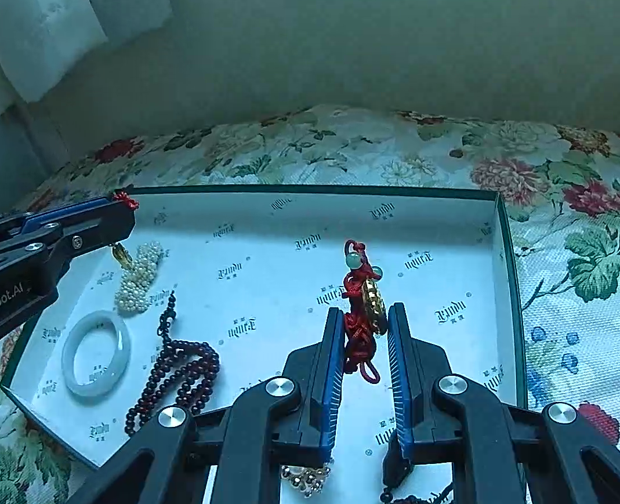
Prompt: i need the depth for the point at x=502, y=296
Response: 0.173 m.

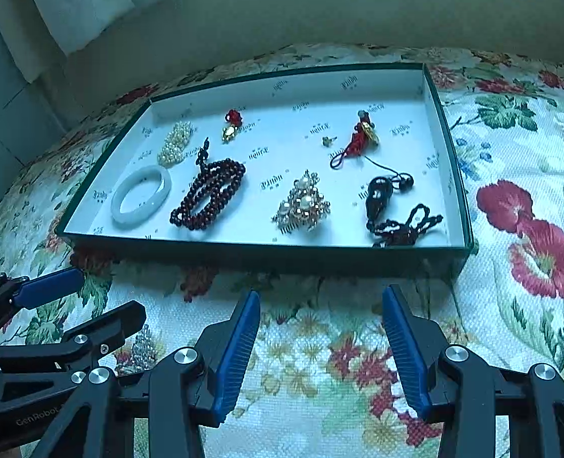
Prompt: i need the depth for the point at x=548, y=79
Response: 0.278 m.

